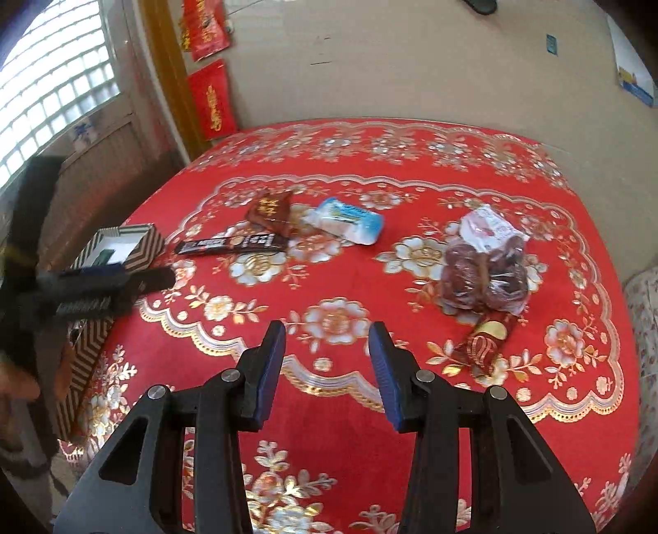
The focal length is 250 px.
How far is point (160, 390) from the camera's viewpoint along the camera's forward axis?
0.063 metres

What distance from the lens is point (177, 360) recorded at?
0.188 m

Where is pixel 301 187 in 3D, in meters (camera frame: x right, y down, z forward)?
(-0.035, -0.112, 0.339)

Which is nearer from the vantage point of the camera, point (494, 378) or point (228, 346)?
point (494, 378)

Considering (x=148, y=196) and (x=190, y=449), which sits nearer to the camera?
(x=190, y=449)

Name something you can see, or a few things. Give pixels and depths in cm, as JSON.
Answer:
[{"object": "red tablecloth", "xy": [329, 410], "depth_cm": 14.8}]

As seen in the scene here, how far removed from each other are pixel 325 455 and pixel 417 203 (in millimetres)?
265

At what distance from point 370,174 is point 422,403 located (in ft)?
1.050

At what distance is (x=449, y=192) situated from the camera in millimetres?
282

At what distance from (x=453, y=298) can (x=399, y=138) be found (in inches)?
14.28

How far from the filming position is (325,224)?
252 millimetres

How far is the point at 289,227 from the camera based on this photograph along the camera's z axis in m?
0.266

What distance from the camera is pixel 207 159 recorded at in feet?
1.716

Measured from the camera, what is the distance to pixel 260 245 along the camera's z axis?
25.6 centimetres

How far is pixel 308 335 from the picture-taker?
0.189 metres

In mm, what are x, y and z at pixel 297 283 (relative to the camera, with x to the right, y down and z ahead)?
(-25, 13, 226)

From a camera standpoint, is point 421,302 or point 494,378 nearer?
point 494,378

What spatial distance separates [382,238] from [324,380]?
0.483 feet
